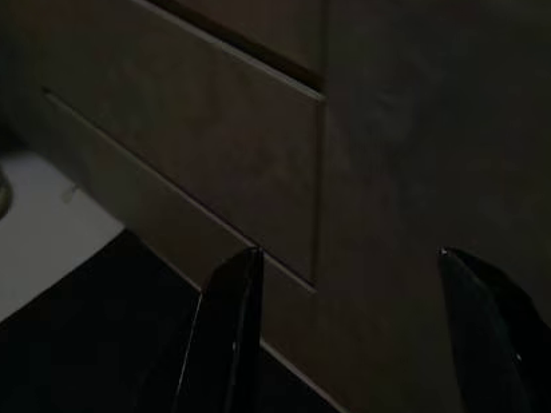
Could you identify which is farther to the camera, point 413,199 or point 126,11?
point 126,11

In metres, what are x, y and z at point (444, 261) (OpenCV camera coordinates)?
(0.035, 0.011, 0.112)

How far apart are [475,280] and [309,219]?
0.35 metres

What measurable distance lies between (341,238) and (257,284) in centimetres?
33.8

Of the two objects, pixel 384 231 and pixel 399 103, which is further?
pixel 384 231

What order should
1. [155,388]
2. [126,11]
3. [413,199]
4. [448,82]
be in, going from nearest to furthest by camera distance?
[155,388], [448,82], [413,199], [126,11]

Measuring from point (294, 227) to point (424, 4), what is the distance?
25.6 cm

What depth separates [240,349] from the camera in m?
0.08

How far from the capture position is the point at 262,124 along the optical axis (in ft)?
1.32

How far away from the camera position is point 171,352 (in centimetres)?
7.9

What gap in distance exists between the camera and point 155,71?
462 mm

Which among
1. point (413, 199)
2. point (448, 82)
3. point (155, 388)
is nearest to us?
point (155, 388)

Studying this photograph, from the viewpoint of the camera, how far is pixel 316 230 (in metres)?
0.45

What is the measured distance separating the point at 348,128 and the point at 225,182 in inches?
7.48

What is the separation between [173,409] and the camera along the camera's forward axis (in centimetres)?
7.1

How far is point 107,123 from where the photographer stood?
2.045 ft

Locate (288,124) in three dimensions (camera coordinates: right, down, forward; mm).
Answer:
(9, -58, 382)

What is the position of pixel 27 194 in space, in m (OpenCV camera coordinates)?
(-0.442, -0.024, 1.004)

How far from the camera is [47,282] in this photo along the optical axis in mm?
908

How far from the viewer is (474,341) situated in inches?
3.63

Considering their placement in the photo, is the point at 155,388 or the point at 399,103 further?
the point at 399,103

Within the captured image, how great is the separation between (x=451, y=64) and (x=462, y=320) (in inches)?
7.39

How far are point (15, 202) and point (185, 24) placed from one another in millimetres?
728
